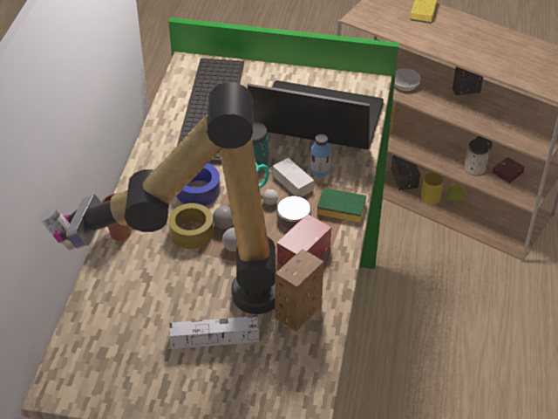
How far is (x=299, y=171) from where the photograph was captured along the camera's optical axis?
256.9 centimetres

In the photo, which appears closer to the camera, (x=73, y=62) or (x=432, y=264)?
(x=73, y=62)

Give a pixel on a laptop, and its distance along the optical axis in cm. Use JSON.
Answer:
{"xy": [316, 113], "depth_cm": 258.8}

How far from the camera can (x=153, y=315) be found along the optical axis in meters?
2.284

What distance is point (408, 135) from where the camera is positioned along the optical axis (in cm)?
362.5

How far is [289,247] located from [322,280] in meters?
0.144

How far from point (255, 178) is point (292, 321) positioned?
0.374 meters

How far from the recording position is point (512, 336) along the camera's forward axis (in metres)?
3.290

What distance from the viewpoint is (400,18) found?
3335 mm

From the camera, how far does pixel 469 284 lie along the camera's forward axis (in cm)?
344.8

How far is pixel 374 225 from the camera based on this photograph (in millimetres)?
3344

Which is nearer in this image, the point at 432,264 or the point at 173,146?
the point at 173,146

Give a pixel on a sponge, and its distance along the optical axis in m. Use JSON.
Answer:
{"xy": [341, 204], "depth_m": 2.495}

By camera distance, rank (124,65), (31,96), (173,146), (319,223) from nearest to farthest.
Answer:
(31,96) → (319,223) → (173,146) → (124,65)

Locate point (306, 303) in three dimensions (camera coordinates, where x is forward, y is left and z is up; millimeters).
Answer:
(2224, -61, -207)

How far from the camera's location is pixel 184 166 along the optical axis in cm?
197.1

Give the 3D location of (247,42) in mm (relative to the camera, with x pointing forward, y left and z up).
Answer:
(2914, 92, 482)

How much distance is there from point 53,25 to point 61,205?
46.0 centimetres

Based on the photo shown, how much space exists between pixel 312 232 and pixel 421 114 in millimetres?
1463
